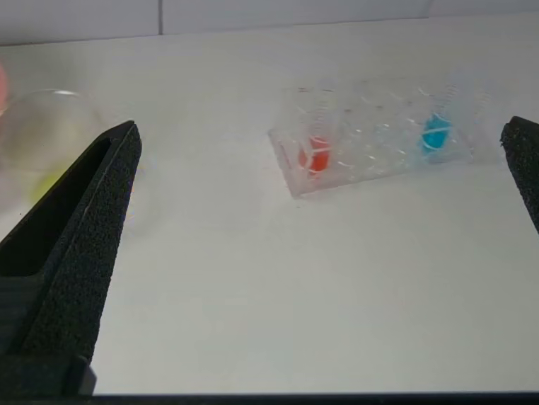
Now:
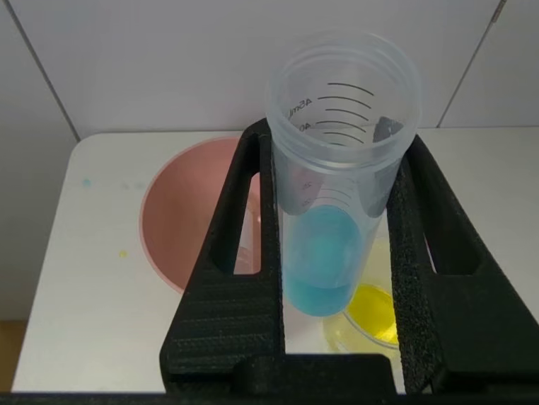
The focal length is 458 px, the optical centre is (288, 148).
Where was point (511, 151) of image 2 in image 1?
[228, 48]
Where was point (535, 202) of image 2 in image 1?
[245, 86]
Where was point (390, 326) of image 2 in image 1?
hidden
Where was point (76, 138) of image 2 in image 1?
out of view
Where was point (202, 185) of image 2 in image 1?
out of view
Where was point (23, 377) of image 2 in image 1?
out of view
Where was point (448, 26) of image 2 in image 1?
out of view
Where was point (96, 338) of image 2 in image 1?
out of view
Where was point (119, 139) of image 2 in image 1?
out of view
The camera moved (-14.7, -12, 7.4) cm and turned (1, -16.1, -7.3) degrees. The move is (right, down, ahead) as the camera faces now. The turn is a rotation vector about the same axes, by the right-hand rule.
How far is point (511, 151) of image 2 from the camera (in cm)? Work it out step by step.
In image 1: (228, 48)
Lens distortion: small
Without the rotation = (228, 48) rotated by (-1, 16.1, 7.3) degrees = (370, 57)
Shift in x = 370 - 511 = -141 px
Pixels from centre = 370 - 288 = 82 px
Depth = (focal length × move right - pixels from centre × move ahead) / shift = (458 × (-14.7) - 82 × 7.4) / (-141) = (-6732.6 - 606.8) / (-141) = -7339.4 / (-141) = 52.1 cm
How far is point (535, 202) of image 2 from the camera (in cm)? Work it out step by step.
In image 1: (245, 86)
Lens distortion: small
Without the rotation = (245, 86) rotated by (-1, 16.1, 7.3) degrees = (382, 97)
Shift in x = 382 - 535 = -153 px
Pixels from centre = 382 - 288 = 94 px
Depth = (focal length × move right - pixels from centre × move ahead) / shift = (458 × (-14.7) - 94 × 7.4) / (-153) = (-6732.6 - 695.6) / (-153) = -7428.2 / (-153) = 48.6 cm
